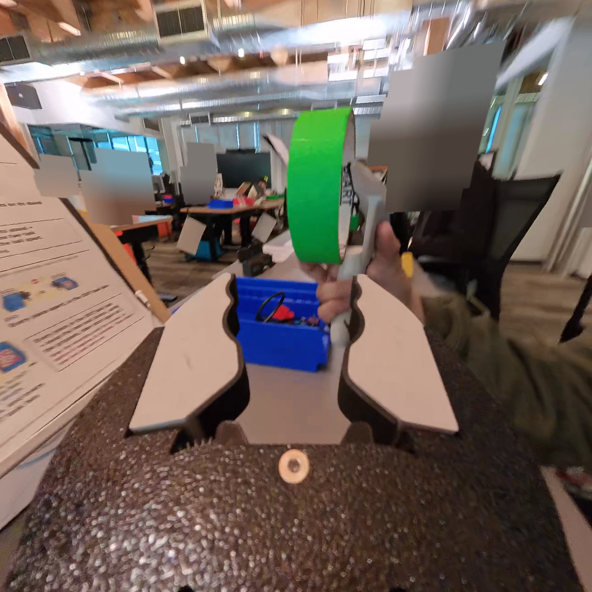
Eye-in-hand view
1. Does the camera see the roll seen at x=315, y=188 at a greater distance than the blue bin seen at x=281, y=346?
No.
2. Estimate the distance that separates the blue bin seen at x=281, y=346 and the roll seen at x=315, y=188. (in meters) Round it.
0.34 meters.
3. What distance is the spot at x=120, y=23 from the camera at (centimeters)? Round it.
371 centimeters.
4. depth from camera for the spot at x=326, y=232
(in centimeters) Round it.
14 centimeters.
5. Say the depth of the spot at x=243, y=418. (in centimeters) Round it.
37 centimeters.
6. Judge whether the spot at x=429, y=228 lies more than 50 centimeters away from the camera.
Yes.
